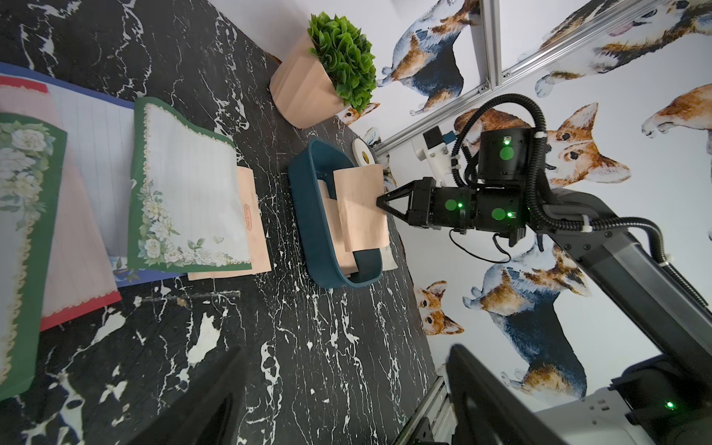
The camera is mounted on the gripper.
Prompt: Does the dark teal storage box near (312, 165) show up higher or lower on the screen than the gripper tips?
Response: Higher.

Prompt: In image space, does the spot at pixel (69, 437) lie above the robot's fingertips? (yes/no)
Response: No.

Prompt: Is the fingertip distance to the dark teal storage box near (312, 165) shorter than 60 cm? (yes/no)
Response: Yes.

